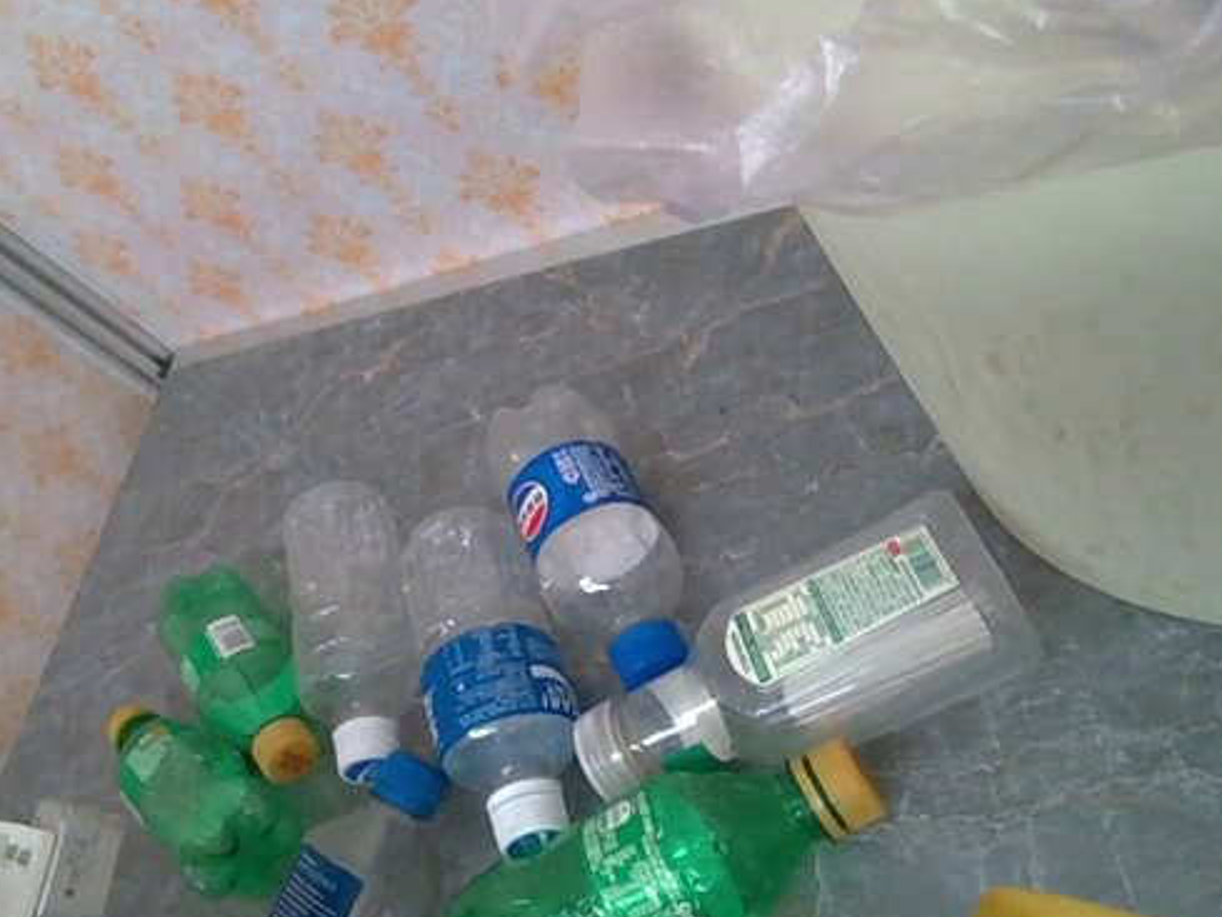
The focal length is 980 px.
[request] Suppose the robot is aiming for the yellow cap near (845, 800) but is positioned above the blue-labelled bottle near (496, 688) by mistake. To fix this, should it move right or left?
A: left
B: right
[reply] B
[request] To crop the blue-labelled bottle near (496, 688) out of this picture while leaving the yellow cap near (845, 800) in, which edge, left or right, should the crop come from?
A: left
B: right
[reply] A
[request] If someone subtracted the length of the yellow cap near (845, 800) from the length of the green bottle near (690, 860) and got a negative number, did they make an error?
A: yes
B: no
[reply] A
